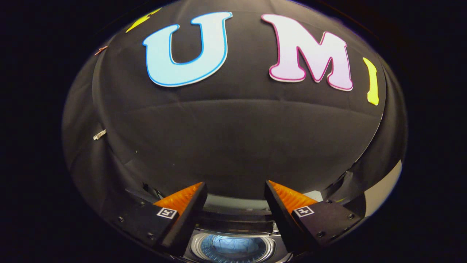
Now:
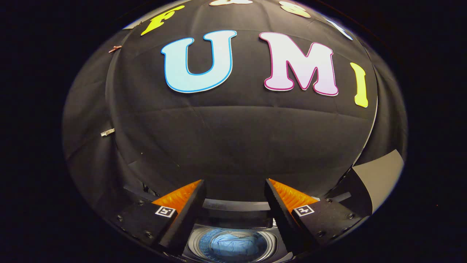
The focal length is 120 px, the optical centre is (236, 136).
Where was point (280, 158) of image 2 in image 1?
[284, 157]
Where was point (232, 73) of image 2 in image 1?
[228, 59]
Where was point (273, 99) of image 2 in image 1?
[279, 91]
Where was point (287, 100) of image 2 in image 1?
[296, 93]
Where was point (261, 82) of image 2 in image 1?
[265, 71]
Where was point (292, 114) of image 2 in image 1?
[301, 110]
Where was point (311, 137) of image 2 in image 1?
[319, 135]
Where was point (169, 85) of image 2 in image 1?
[152, 79]
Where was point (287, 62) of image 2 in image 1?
[298, 48]
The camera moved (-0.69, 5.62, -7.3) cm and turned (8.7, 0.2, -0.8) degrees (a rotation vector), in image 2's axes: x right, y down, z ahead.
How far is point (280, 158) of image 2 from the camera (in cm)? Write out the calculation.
Match in image 1: (284, 157)
Lens distortion: too large to triangulate
Estimated depth ≈ 52.1 cm
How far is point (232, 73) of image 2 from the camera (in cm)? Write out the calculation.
Match in image 1: (228, 59)
Lens distortion: too large to triangulate
Estimated depth ≈ 36.8 cm
